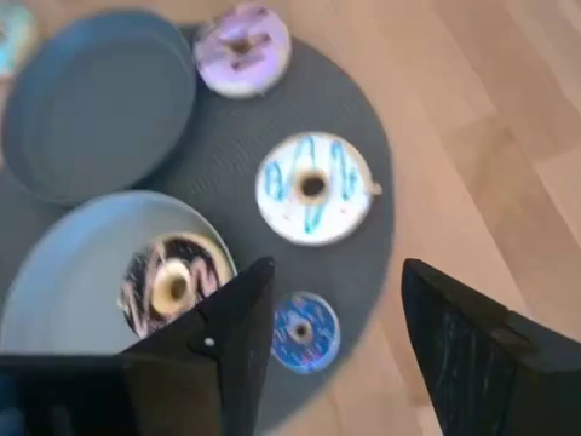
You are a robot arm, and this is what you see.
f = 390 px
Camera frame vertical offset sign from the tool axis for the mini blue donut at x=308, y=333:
down
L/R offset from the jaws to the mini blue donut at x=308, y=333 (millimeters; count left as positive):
+10
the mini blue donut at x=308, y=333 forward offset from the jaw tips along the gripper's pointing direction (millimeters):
120
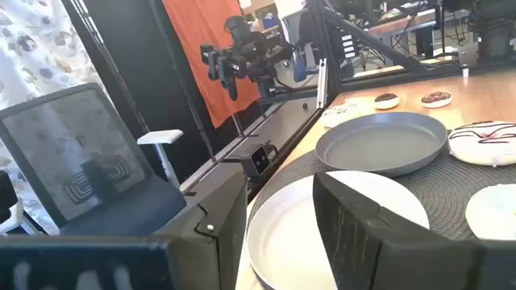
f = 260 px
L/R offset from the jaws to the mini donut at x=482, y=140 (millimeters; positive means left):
-264
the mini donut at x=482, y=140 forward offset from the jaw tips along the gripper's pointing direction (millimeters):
204
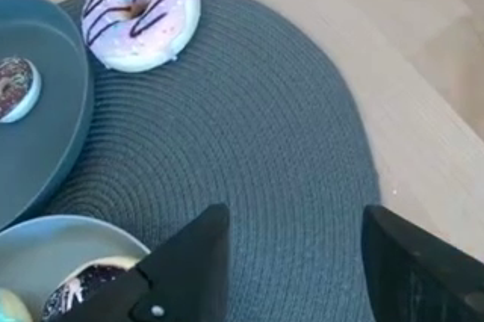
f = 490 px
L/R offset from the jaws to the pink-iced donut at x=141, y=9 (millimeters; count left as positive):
+86
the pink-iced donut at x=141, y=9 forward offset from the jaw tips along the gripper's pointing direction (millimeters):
233
